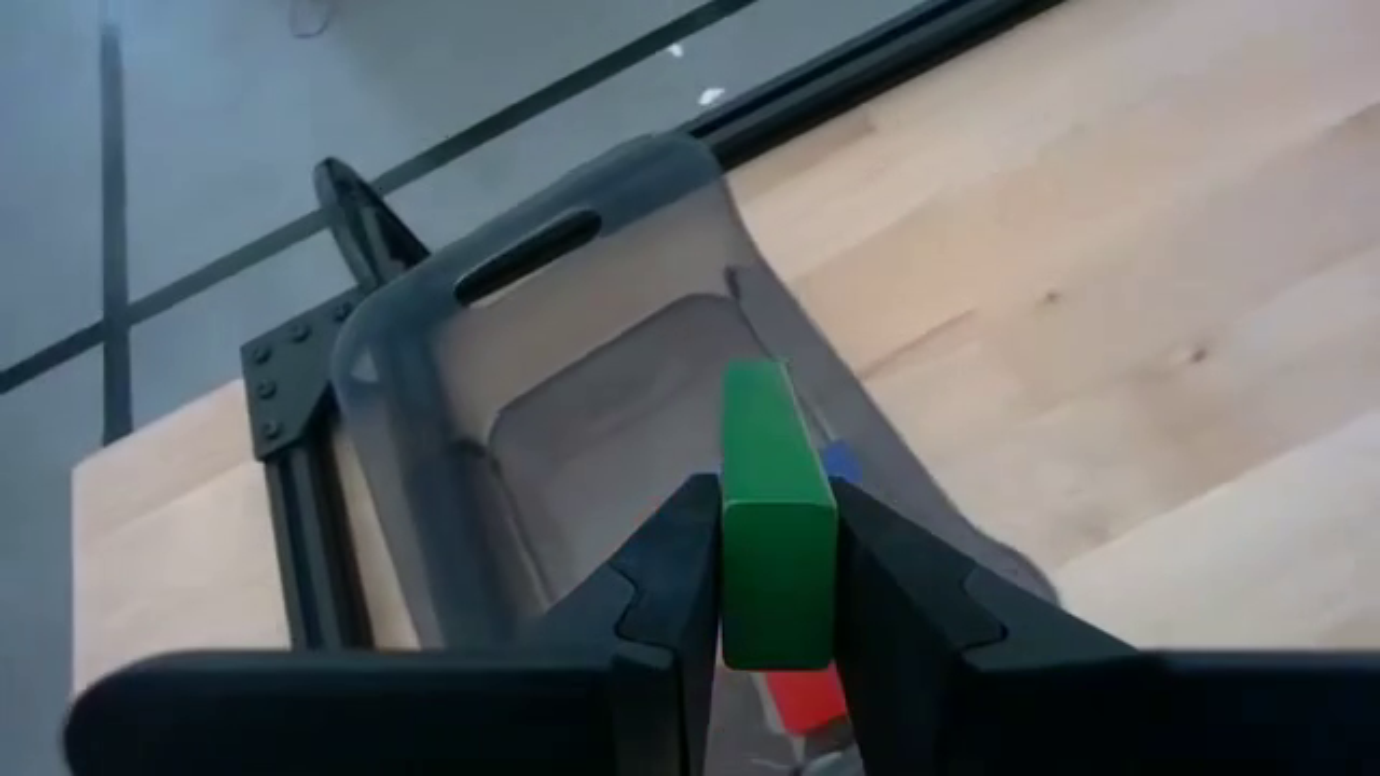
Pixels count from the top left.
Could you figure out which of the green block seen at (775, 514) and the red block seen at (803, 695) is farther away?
It would be the red block.
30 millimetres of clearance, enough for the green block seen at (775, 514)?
Yep.
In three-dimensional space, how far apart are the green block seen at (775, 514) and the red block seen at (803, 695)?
My estimate is 0.14 metres.
